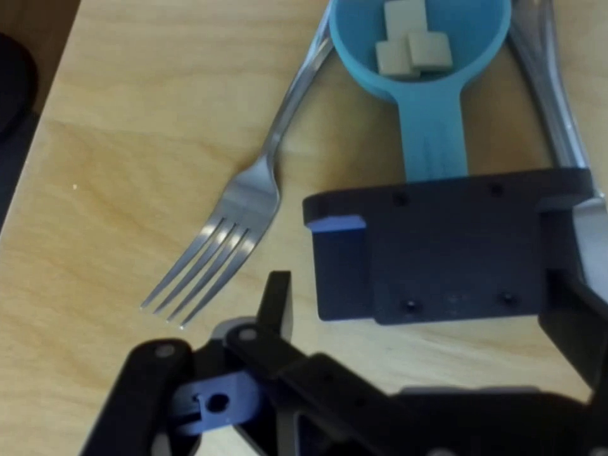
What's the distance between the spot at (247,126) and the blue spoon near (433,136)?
3.6 inches.
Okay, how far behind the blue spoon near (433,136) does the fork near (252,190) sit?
1.6 inches.
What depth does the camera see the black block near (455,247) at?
5.5 inches.
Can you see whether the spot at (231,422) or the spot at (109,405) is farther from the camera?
The spot at (231,422).
